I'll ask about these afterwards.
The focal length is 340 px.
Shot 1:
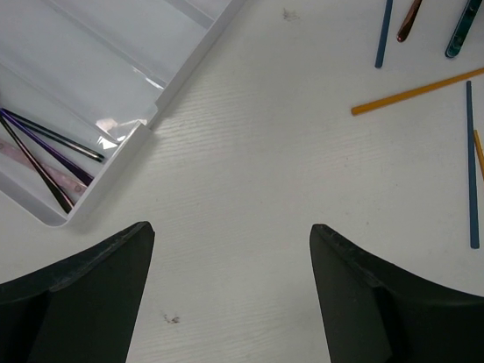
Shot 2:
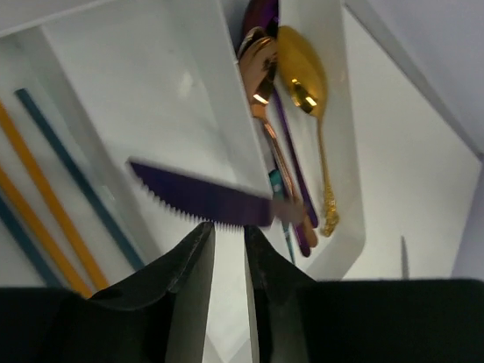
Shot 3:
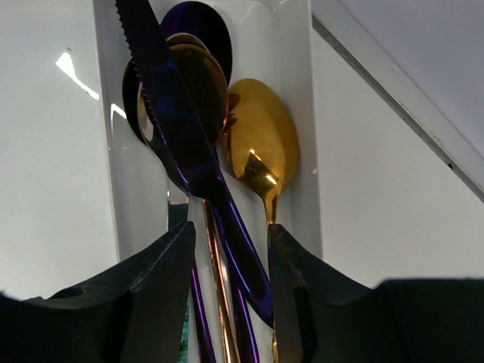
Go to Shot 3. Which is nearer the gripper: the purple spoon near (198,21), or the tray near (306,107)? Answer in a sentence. I'd say the tray.
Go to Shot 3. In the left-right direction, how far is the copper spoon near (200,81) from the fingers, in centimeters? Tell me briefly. Just about 1.5 cm to the left.
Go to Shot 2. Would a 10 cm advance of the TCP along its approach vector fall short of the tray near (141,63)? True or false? False.
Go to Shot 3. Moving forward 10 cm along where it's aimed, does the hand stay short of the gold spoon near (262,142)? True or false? False.
